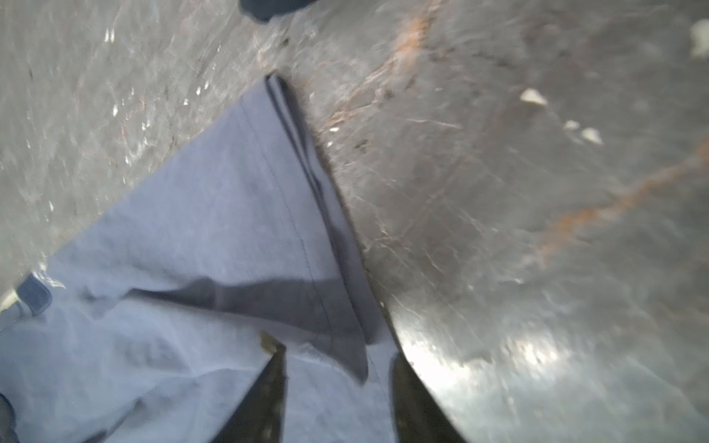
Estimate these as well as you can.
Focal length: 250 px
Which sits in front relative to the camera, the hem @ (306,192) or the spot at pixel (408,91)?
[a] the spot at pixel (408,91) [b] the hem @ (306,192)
[a] the spot at pixel (408,91)
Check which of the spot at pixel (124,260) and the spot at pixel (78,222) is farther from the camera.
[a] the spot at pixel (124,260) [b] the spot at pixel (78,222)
[b] the spot at pixel (78,222)
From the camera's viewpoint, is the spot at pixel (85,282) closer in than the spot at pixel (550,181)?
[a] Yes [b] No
[b] No
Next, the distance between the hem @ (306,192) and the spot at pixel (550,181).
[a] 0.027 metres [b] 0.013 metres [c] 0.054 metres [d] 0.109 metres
[d] 0.109 metres
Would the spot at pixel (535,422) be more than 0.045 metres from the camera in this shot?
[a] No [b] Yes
[b] Yes
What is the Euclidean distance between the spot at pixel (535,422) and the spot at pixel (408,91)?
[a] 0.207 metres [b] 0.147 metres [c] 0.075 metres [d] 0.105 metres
[b] 0.147 metres
